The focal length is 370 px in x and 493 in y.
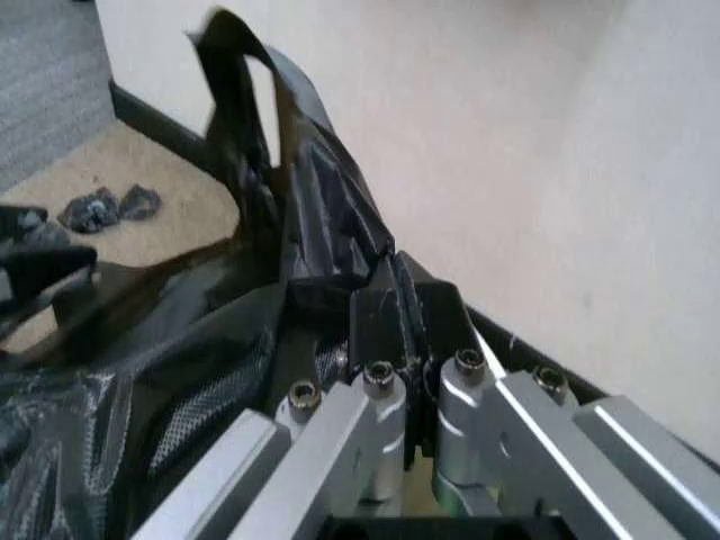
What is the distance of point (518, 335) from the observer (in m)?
0.534

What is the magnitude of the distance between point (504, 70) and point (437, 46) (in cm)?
7.5

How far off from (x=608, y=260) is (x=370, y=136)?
313 millimetres

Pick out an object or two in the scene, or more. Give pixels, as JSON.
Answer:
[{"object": "garbage bag", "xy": [215, 372]}]

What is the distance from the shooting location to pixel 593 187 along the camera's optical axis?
1.293 feet

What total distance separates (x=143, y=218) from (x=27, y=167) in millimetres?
216

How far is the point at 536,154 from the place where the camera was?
40.7 centimetres

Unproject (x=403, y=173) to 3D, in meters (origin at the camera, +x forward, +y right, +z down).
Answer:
(0.499, 0.064, -0.102)

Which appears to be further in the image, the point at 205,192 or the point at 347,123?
the point at 205,192

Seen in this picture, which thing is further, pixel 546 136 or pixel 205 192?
pixel 205 192

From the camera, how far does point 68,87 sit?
749 mm

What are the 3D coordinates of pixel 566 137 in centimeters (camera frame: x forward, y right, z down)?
(38.4, 22.2, -10.8)

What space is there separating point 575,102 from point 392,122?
206mm

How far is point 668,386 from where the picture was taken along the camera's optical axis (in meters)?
0.465

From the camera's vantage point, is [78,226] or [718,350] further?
[78,226]

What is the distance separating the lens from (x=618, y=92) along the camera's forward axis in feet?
1.130

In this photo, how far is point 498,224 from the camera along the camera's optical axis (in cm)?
46.8

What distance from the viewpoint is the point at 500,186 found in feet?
1.456
